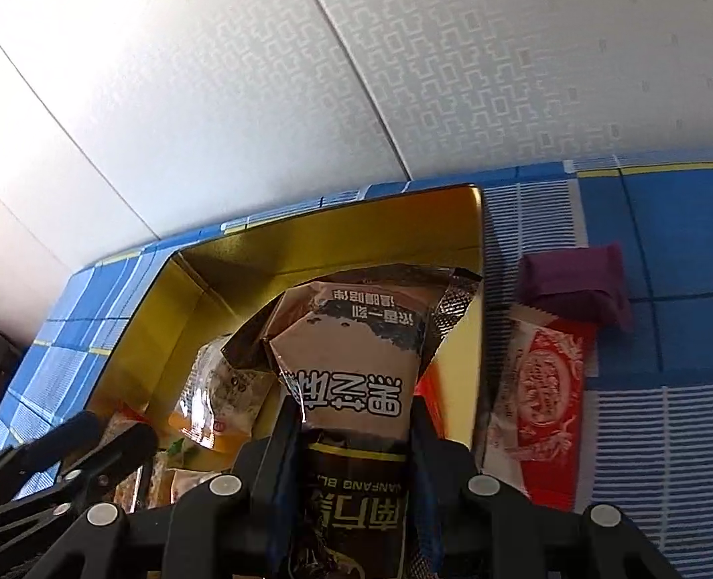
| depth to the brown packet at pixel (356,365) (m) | 0.105 |
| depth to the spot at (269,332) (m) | 0.114 |
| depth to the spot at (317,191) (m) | 0.421 |
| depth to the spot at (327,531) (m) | 0.086 |
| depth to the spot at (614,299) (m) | 0.167 |
